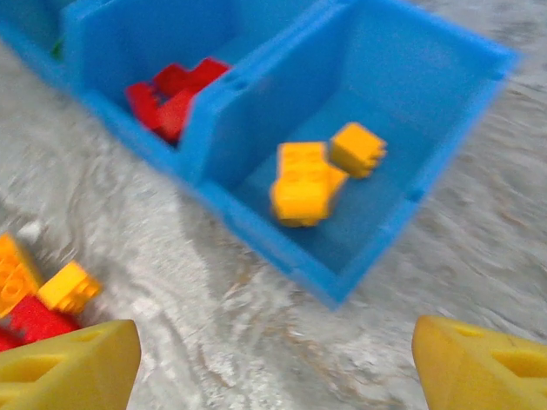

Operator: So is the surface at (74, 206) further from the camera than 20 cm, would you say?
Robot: Yes
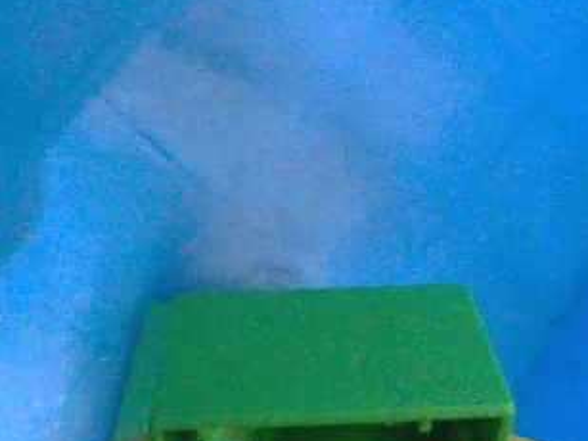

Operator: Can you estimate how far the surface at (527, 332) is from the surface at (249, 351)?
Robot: 12.8 cm
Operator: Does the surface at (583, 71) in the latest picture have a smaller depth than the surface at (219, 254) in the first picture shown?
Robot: Yes
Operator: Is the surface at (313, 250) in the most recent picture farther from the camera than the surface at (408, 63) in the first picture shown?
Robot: No
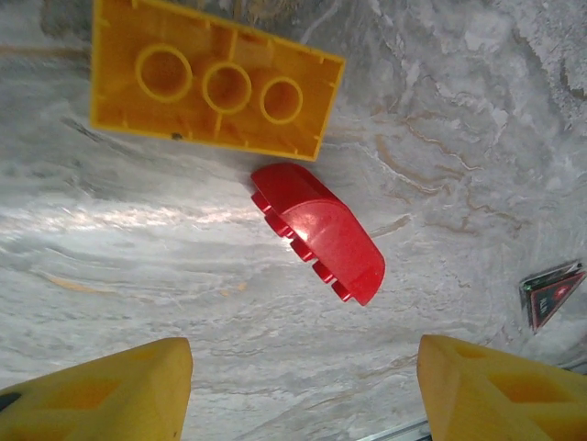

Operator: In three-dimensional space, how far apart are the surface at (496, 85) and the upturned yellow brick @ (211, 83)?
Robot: 13.2 cm
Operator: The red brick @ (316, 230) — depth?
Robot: 12.1 cm
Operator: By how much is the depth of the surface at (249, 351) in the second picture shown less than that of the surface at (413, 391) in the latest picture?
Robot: 20.6 cm
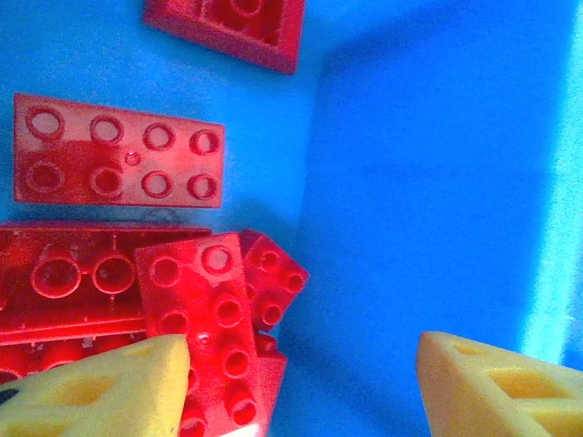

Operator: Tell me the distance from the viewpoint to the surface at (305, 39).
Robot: 16.7 cm
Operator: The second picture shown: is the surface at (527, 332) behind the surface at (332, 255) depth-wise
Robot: Yes
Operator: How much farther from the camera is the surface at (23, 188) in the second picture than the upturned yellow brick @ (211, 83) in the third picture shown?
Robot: 3.5 cm
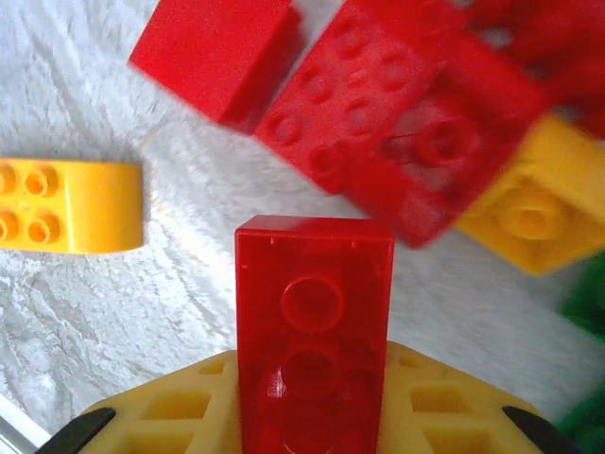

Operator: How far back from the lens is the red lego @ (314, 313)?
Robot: 7.2 cm
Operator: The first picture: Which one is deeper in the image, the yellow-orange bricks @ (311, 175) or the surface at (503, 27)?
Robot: The surface at (503, 27)
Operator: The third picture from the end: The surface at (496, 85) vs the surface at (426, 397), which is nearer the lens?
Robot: The surface at (426, 397)
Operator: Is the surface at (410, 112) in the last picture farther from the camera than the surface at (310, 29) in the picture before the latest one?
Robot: No
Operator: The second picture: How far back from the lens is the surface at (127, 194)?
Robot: 14.0 cm
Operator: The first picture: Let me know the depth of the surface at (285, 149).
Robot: 25.5 cm
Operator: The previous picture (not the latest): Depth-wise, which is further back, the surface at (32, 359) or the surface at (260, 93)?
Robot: The surface at (260, 93)
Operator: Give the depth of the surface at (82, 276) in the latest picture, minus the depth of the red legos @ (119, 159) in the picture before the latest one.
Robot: 3.3 cm
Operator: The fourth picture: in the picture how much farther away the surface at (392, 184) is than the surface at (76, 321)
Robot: 2.1 cm
